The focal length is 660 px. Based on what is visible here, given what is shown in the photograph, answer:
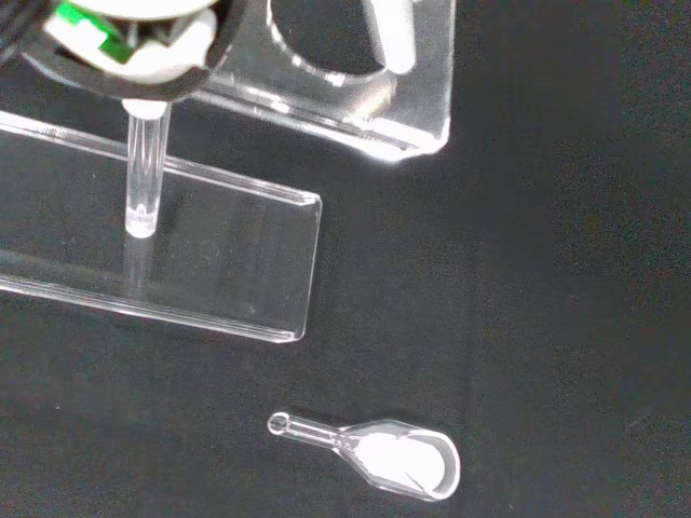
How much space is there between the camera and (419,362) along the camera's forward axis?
15.36 inches

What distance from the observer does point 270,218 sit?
0.396m

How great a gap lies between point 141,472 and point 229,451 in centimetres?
4.2

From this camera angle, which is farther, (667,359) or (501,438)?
(667,359)

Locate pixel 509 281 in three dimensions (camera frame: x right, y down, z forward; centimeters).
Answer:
(10.6, 1.4, 43.5)

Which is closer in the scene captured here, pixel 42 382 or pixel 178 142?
pixel 42 382

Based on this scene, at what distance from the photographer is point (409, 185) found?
1.443 feet

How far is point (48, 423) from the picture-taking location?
31.6cm

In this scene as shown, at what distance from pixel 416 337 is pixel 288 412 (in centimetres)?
9.1

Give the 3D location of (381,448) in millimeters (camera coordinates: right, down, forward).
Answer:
(18, 101, 356)

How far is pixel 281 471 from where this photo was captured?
0.341 m

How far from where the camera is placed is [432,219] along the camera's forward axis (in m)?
0.435

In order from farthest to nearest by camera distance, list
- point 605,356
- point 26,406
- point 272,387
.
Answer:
point 605,356 > point 272,387 > point 26,406

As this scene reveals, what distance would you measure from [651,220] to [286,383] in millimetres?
311

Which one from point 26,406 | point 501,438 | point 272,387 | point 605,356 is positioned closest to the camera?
point 26,406

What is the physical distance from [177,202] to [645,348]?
12.60 inches

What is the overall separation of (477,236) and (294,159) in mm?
132

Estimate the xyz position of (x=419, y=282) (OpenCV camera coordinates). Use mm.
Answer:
(44, 14, 412)

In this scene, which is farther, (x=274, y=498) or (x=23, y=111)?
(x=23, y=111)

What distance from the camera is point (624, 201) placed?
1.636 feet

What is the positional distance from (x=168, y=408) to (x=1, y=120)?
18.5 centimetres

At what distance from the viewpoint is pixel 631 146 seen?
0.526m

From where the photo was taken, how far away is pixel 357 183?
16.80 inches
